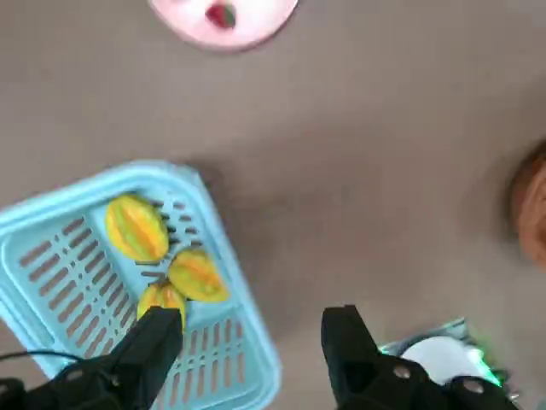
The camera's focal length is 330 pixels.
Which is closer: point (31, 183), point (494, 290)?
Point (31, 183).
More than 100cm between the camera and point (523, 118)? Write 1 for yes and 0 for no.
0
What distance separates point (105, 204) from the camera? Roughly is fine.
Approximately 46cm.
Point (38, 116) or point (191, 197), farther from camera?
Point (38, 116).
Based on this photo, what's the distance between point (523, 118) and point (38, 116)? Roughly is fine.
Approximately 68cm.
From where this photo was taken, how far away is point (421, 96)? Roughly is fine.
Approximately 46cm.
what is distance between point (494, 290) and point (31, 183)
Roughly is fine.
Approximately 77cm.
